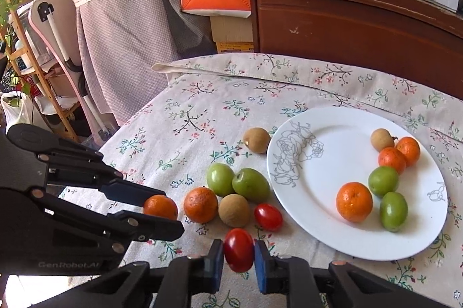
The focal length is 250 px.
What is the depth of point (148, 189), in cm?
19.5
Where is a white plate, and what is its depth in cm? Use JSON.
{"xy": [321, 149], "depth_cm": 26.2}
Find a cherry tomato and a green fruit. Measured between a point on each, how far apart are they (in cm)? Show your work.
Cherry tomato: pixel (238, 240), depth ≈ 13.8 cm
Green fruit: pixel (249, 183), depth ≈ 21.3 cm
Offset across the image ≈ 3.5 cm
Depth offset = 21.3 - 13.8 = 7.5 cm
Straight-line distance = √(offset across the image² + depth offset²) = √(3.5² + 7.5²) = 8.3 cm
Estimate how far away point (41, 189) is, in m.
0.11
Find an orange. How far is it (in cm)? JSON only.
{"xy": [353, 198], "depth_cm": 18.9}
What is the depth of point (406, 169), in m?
0.24
